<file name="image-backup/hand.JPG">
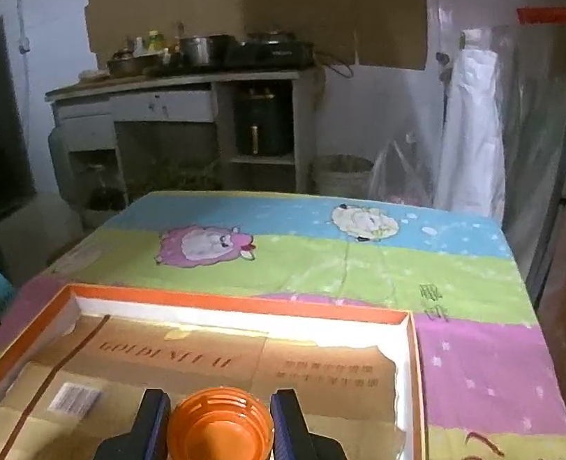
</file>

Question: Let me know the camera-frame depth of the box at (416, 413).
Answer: Estimated at 0.23 m.

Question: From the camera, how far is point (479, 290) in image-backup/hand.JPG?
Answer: Somewhere near 0.40 m.

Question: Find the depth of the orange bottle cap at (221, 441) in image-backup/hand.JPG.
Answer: It's roughly 0.11 m from the lens.

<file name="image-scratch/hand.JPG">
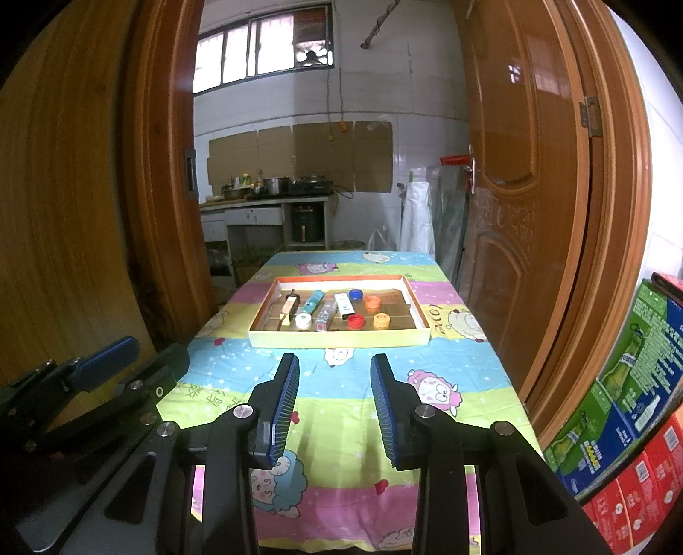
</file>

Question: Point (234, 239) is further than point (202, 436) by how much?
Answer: Roughly 2.02 m farther from the camera.

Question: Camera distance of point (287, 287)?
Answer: About 0.62 m.

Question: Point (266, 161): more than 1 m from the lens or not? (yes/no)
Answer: Yes

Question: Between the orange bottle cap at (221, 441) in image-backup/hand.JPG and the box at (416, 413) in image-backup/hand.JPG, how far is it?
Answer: My estimate is 0.16 m.

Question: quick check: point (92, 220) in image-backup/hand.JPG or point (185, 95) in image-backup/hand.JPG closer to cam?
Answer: Point (185, 95) in image-backup/hand.JPG is closer.

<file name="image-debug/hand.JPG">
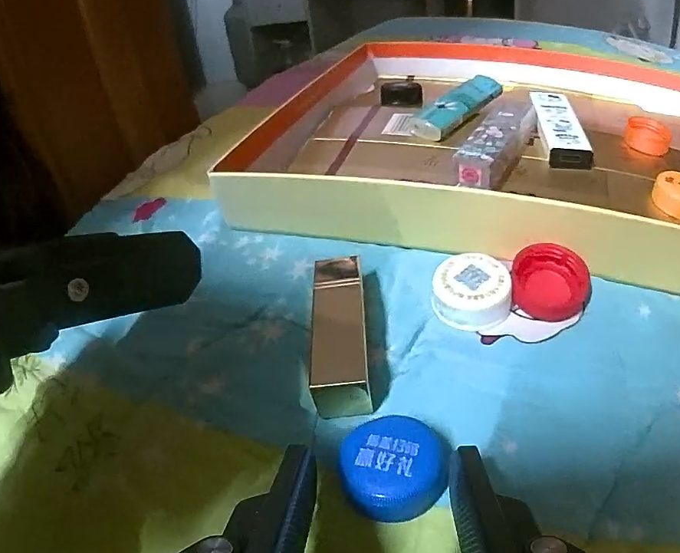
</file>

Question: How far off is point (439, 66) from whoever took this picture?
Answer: I'd say 0.35 m.

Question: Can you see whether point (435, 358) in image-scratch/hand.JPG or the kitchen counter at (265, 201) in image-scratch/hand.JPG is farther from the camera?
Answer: My answer is the kitchen counter at (265, 201) in image-scratch/hand.JPG.

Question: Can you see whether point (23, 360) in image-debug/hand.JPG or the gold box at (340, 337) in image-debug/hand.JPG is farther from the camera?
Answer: The more distant is point (23, 360) in image-debug/hand.JPG.

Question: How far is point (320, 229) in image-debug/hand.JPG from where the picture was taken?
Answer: Around 0.22 m.

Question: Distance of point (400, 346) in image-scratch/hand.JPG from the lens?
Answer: It's 0.42 m away.

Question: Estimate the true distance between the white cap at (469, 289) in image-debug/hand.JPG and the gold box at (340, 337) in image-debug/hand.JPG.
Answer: They're about 0.05 m apart.

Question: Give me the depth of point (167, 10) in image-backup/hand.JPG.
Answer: 2.02 m.

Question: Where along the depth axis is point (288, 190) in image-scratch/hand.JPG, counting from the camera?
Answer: Its depth is about 1.89 m.

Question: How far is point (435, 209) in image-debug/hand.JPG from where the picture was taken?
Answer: It's 0.18 m away.

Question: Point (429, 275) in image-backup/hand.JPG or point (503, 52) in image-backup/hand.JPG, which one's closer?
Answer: Point (429, 275) in image-backup/hand.JPG.

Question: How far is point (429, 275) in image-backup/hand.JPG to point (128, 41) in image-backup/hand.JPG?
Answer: Close to 2.27 m.

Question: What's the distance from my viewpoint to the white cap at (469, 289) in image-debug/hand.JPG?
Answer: It's 0.16 m away.

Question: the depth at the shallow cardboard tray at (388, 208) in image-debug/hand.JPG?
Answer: Around 0.19 m.

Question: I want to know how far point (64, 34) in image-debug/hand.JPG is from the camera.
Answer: Depth: 0.25 m.

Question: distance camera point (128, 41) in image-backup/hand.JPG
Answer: 2.14 m.

